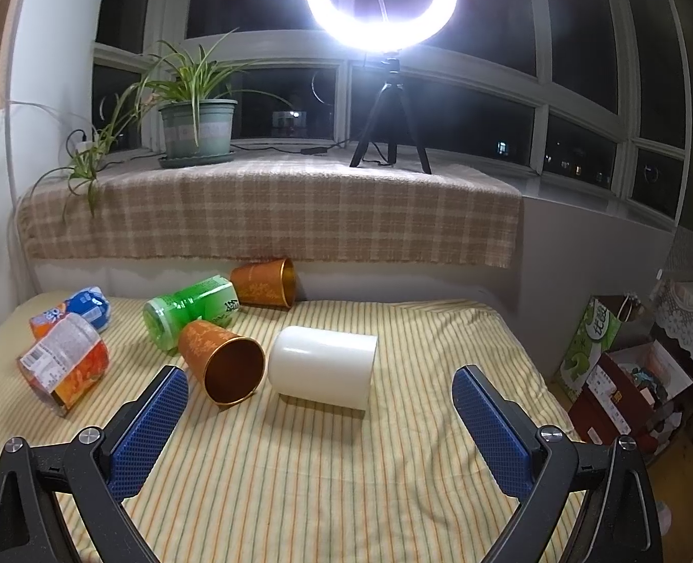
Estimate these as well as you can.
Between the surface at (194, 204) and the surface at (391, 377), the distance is 355 mm.
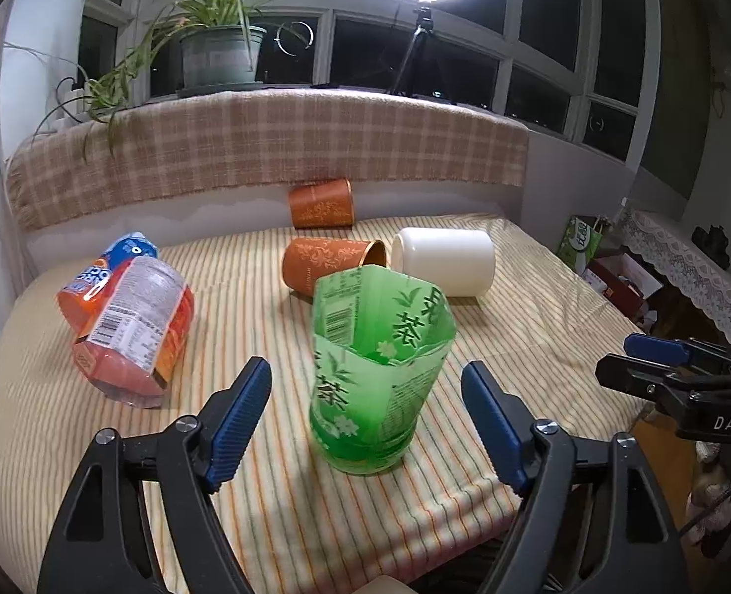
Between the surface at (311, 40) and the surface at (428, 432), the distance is 1229 mm.
